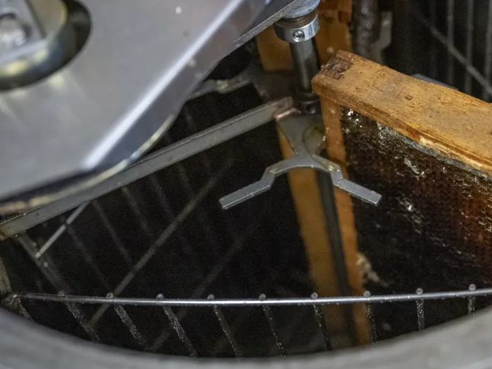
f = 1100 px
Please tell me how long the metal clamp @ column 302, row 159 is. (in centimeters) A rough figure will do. 9 cm
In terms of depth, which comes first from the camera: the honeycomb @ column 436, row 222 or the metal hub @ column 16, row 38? the metal hub
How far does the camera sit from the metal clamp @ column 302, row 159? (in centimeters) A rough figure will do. 66 cm
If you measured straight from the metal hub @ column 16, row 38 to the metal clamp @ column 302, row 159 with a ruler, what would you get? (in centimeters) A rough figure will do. 24 cm
